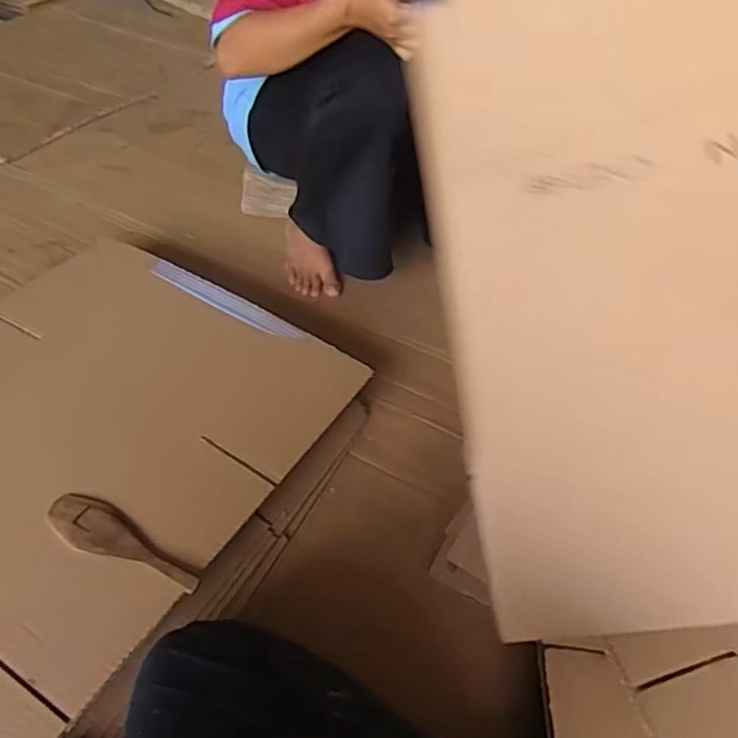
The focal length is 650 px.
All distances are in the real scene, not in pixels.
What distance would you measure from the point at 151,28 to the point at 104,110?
0.523 m

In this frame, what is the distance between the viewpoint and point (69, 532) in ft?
2.256

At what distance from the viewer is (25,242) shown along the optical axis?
3.612 feet

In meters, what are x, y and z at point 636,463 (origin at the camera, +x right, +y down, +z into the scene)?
(0.162, 0.057, 0.392)

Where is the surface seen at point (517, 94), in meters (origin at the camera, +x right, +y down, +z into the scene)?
(0.088, -0.163, 0.386)

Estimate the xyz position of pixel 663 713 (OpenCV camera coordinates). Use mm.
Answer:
(270, 316, 594)

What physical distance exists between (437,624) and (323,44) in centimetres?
74.5

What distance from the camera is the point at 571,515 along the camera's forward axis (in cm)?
39.4

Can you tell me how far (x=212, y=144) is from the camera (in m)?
1.439

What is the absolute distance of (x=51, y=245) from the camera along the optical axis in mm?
1117

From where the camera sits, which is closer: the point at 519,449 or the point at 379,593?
the point at 519,449

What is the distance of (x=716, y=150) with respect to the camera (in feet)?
1.200

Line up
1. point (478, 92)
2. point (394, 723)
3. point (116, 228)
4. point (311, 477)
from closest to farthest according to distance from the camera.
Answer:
point (478, 92) → point (394, 723) → point (311, 477) → point (116, 228)

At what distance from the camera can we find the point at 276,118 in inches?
39.85

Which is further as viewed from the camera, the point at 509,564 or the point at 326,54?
the point at 326,54

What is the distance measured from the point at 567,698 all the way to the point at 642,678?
7.5 centimetres

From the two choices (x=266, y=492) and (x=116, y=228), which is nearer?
(x=266, y=492)

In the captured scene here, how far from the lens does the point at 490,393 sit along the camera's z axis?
39.8 cm

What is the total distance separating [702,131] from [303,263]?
820 mm

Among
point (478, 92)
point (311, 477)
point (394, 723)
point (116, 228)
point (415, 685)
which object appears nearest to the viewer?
point (478, 92)

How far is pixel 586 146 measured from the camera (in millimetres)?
382

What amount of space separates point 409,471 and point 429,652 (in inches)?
8.77

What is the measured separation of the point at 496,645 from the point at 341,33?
780 mm
